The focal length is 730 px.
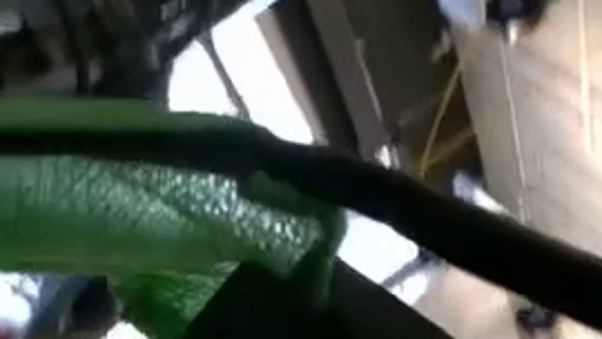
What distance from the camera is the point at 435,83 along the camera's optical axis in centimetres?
465.2

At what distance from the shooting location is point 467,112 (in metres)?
4.908

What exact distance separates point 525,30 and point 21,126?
4120mm

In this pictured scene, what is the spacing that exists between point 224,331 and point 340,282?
2.0 cm

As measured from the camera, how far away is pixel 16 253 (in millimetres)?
94

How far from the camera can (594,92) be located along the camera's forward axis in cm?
377.0

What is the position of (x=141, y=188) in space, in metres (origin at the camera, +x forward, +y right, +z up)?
(0.094, -0.021, -0.003)

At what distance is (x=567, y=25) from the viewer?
3652 mm

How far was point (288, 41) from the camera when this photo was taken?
4.040 metres

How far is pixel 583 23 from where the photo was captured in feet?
11.662

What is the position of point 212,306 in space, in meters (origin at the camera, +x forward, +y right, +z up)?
(0.081, -0.010, -0.015)

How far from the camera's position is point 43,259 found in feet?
0.311

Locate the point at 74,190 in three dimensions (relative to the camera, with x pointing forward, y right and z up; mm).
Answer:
(94, -30, -3)

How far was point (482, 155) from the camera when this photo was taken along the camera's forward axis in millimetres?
5150
